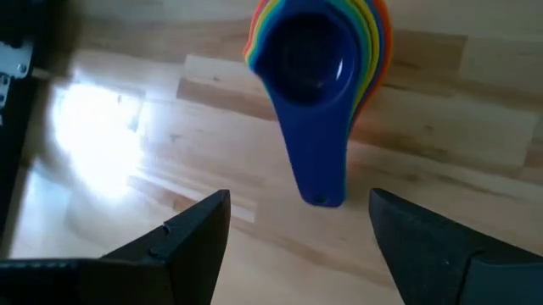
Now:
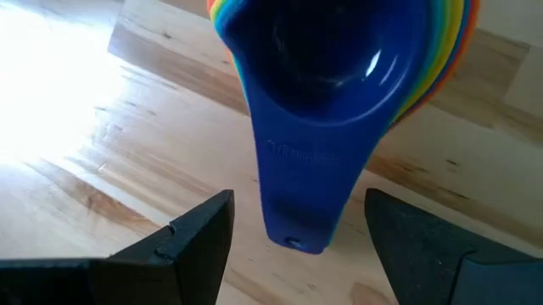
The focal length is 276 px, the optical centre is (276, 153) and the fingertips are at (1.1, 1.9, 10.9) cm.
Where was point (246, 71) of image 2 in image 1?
[270, 87]
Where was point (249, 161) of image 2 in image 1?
[281, 152]
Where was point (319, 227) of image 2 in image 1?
[332, 184]
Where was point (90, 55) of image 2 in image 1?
[165, 102]
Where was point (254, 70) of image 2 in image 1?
[275, 85]
